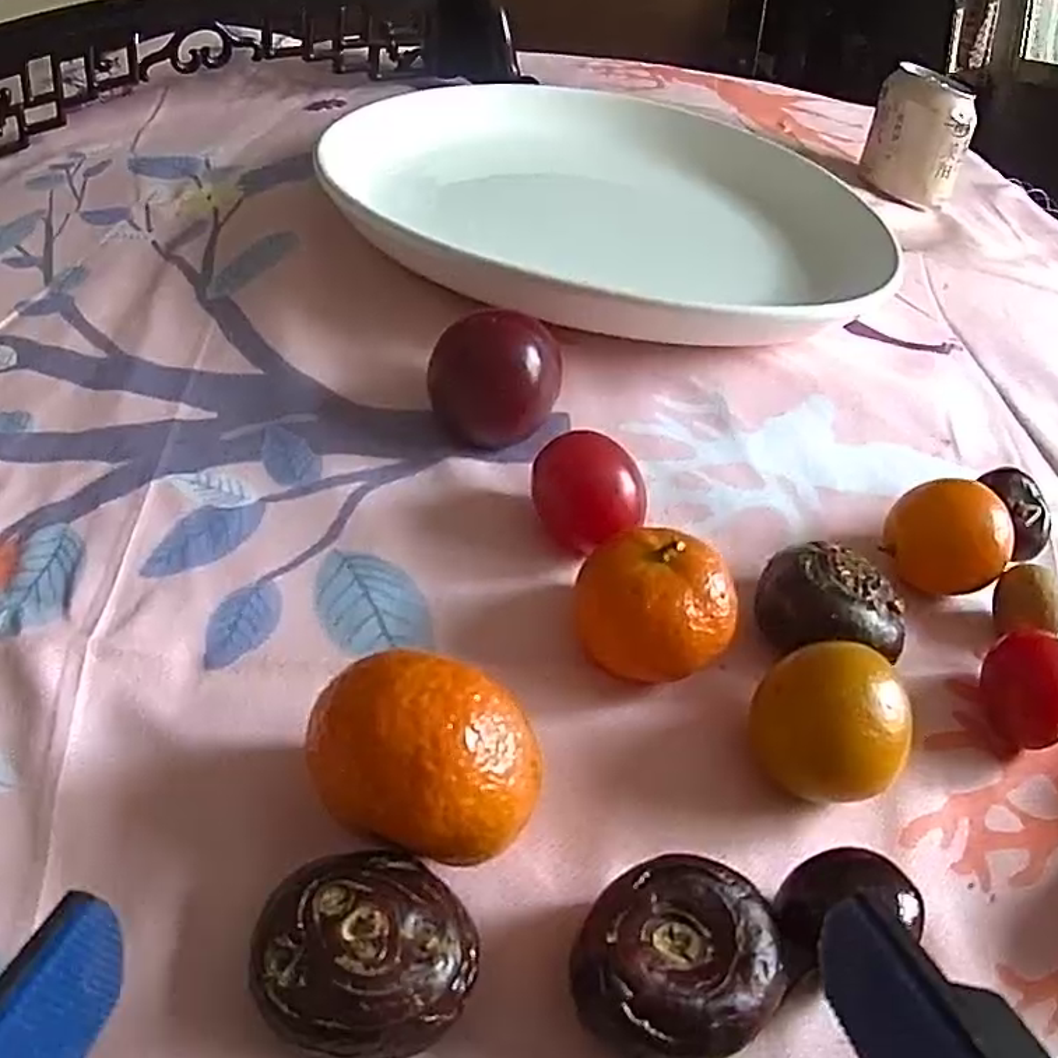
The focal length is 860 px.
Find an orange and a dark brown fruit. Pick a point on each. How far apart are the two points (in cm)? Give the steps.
Orange: at (424, 756), depth ~ 14.3 cm
Dark brown fruit: at (362, 952), depth ~ 13.8 cm
Gap in the image plane ~ 3.5 cm
Depth gap = 14.3 - 13.8 = 0.5 cm
Total distance = sqrt(gap in the image plane**2 + depth gap**2) = sqrt(3.5**2 + 0.5**2) = 3.5 cm
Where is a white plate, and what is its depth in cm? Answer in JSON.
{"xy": [610, 214], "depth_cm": 35.8}
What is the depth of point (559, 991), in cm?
15.7
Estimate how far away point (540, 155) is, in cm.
39.0
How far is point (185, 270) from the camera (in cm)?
31.0
